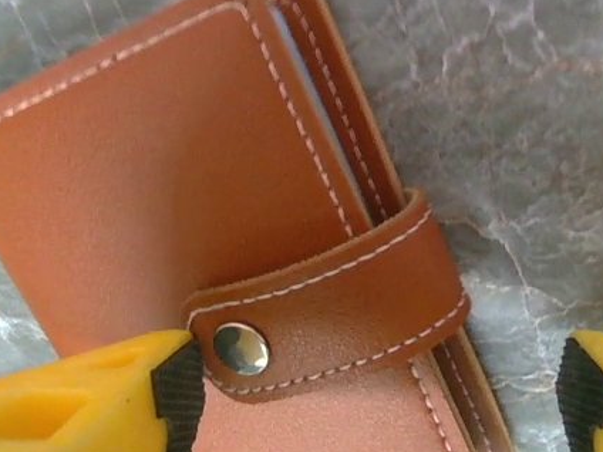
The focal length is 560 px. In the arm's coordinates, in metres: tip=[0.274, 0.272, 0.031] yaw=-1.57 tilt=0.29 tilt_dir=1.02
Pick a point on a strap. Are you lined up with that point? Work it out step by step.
Strap: pixel (329, 300)
Going straight down, the gripper lands at: (380, 355)
Gap right in the image ~ -0.006 m
Gap up in the image ~ 0.015 m
Image right, in the arm's axes = (cos(yaw), sin(yaw)) = (cos(-1.57), sin(-1.57)) = (0.001, -1.000)
Image up, in the arm's axes = (-sin(yaw), cos(yaw)) = (1.000, 0.001)
Move = gap right * image right + gap up * image up = -0.006 * (0.001, -1.000) + 0.015 * (1.000, 0.001) = (0.015, 0.006) m
Goal = tip + move = (0.274, 0.272) + (0.015, 0.006) = (0.289, 0.278) m
Distance to move = sqrt(0.015**2 + 0.006**2) = 0.016 m
Lined up (within 0.02 m)? 0.016 < 0.02, so yes
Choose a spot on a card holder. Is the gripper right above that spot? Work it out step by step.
Card holder: pixel (159, 194)
Going straight down, the gripper lands at: (380, 355)
Gap right in the image ~ -0.035 m
Gap up in the image ~ 0.028 m
Image right, in the arm's axes = (cos(yaw), sin(yaw)) = (cos(-1.57), sin(-1.57)) = (0.001, -1.000)
Image up, in the arm's axes = (-sin(yaw), cos(yaw)) = (1.000, 0.001)
Move = gap right * image right + gap up * image up = -0.035 * (0.001, -1.000) + 0.028 * (1.000, 0.001) = (0.028, 0.035) m
Goal = tip + move = (0.274, 0.272) + (0.028, 0.035) = (0.302, 0.307) m
Distance to move = sqrt(0.028**2 + 0.035**2) = 0.045 m
Lined up (within 0.02 m)? 0.045 >= 0.02, so no
